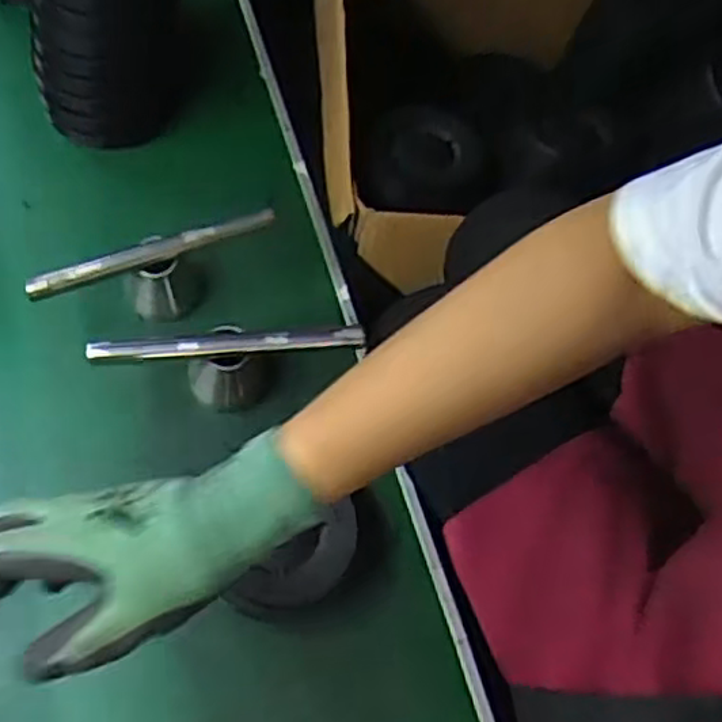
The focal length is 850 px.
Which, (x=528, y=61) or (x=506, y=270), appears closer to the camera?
(x=506, y=270)

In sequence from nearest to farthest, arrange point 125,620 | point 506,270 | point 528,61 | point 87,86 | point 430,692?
point 125,620 → point 506,270 → point 430,692 → point 87,86 → point 528,61

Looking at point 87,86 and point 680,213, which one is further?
point 87,86

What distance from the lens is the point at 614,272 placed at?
16.15 inches

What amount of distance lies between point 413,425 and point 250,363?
23.6cm

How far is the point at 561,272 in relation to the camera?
0.41 metres

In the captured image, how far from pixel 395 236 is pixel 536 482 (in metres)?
0.28

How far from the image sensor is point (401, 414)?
1.334ft

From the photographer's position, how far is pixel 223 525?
390 millimetres

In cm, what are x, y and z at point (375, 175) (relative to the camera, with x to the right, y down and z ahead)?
(0.9, -16.5, 76.5)

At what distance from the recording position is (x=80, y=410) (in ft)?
2.04

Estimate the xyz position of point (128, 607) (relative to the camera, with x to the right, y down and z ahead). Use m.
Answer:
(-0.108, 0.114, 0.379)

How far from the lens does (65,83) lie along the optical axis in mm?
689

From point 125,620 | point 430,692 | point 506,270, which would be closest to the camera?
point 125,620

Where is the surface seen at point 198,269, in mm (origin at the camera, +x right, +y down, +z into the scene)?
(-137, -77, 696)

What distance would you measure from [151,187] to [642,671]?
53.0cm

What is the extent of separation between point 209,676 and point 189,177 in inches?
16.71

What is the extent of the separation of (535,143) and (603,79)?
0.16 meters

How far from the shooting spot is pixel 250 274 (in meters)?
0.71

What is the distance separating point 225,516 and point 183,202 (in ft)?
1.39

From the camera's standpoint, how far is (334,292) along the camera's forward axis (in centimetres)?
72.1

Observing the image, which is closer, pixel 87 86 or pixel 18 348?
pixel 18 348

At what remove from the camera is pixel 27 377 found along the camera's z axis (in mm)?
616
